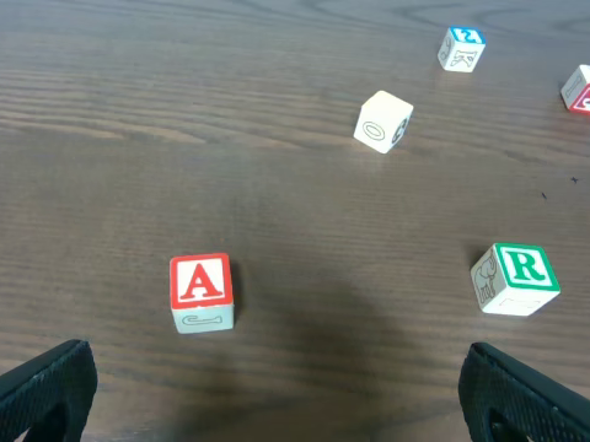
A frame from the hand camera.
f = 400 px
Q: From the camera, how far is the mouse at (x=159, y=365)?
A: The camera can't see the mouse from here.
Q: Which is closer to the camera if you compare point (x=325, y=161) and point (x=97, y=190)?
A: point (x=97, y=190)
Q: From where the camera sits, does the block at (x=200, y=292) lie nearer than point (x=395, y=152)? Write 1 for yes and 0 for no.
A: 1
